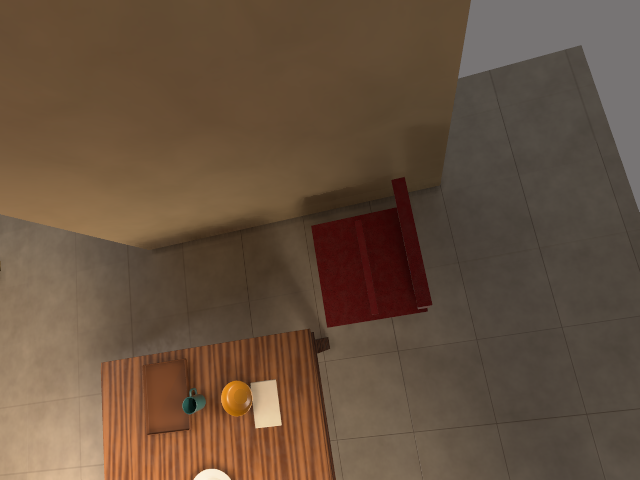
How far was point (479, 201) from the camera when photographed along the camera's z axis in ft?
8.810

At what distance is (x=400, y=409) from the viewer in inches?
101.20

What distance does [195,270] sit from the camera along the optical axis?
3.094 meters

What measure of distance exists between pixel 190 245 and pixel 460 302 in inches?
80.22

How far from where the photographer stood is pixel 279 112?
155.0cm

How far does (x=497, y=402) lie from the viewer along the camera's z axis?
244.8 cm

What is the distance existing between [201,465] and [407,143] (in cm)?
194.0

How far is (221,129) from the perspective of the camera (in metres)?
1.605

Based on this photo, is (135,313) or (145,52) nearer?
(145,52)

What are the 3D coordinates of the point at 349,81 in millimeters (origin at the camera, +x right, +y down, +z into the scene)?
(105, -564, 1425)

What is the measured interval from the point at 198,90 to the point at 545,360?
7.934ft

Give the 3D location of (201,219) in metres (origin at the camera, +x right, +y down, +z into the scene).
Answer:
(-0.792, -0.137, 2.674)

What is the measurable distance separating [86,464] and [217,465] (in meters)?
1.689

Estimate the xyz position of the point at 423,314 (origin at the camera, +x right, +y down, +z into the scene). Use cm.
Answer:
(68.3, 49.2, 264.1)

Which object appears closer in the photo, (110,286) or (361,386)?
(361,386)

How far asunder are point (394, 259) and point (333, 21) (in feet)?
4.472

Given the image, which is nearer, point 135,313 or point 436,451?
point 436,451

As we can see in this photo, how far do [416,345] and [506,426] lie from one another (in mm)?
689

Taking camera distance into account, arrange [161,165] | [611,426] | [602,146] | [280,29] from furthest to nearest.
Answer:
[602,146] → [611,426] → [161,165] → [280,29]

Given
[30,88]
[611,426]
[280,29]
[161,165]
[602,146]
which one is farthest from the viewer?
[602,146]

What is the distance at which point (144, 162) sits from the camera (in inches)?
69.79

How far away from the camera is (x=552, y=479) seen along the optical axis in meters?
2.312

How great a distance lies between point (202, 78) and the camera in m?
1.284
